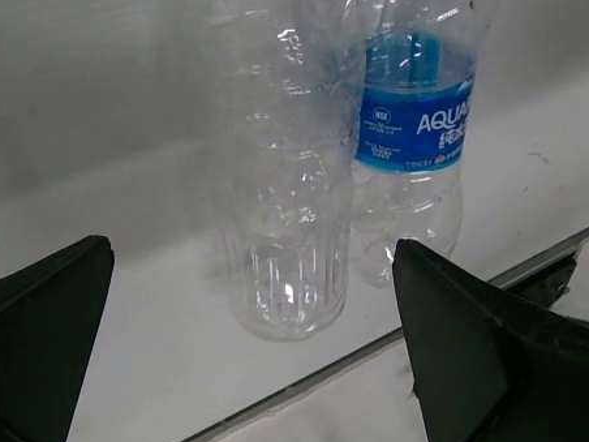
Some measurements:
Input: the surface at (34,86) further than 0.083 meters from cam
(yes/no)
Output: Yes.
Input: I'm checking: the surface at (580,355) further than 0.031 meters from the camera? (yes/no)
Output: Yes.
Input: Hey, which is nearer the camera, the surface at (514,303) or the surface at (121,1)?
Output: The surface at (514,303).
